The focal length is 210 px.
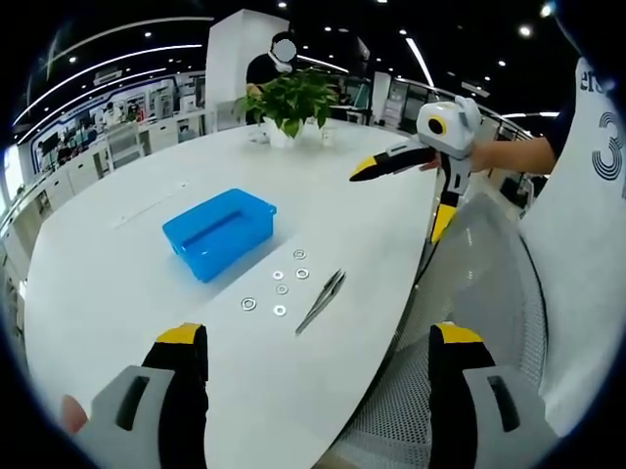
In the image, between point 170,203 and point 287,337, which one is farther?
point 170,203

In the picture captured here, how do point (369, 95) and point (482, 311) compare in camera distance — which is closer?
point (482, 311)

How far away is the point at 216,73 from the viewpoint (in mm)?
2193

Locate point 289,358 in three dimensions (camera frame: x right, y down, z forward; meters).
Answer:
(-0.030, 0.136, 0.197)

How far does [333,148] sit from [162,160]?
0.743m

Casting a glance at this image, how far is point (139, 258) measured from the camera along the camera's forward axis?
0.873 ft

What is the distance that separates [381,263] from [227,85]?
331.9 centimetres

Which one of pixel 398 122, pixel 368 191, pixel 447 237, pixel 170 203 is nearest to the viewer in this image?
pixel 447 237

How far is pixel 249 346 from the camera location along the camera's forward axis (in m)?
0.202

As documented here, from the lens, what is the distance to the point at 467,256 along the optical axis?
27.8cm

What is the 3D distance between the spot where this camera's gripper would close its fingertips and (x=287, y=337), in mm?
125

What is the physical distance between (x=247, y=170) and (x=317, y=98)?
1.206 ft

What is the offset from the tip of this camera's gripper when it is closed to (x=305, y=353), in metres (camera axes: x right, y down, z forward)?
(-0.016, 0.075, 0.089)

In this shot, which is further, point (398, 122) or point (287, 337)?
point (398, 122)

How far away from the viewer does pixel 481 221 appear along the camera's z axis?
0.276 m

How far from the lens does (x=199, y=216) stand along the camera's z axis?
32.4 centimetres

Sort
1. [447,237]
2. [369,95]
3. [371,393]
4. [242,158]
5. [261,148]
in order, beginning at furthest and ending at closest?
[369,95]
[261,148]
[242,158]
[447,237]
[371,393]

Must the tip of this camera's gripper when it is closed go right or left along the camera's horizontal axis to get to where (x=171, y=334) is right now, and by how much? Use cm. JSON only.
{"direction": "left", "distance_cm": 7.5}

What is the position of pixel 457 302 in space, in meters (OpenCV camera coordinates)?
(0.209, 0.101, 0.243)

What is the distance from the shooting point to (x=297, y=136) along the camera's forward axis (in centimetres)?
73.3

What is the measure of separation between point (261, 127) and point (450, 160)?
31.62 inches

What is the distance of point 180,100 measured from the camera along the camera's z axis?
7.718ft

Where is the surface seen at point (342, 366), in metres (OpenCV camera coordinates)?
(0.029, 0.147, 0.194)

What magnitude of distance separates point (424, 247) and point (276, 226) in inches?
11.63

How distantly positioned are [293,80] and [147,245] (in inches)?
29.35

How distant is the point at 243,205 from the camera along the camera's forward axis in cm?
38.0

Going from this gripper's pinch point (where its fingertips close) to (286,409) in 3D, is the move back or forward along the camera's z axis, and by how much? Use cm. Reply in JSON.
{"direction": "forward", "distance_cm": 3.4}
